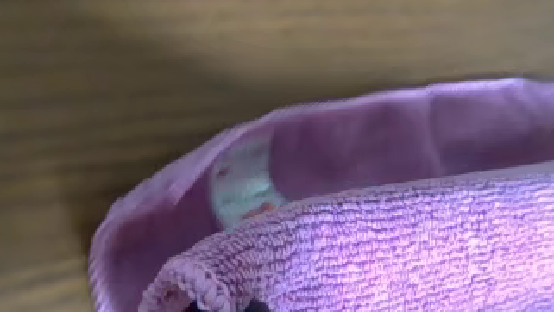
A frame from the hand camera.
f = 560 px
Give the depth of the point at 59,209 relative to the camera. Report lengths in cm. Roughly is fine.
Roughly 14 cm from the viewpoint.
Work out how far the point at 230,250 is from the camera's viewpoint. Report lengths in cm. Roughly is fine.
10 cm, roughly.
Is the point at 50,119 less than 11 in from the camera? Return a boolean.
True
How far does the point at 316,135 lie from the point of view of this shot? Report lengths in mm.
About 184 mm.
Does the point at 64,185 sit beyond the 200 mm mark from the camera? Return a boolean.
False
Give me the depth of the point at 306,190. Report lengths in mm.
176 mm from the camera.
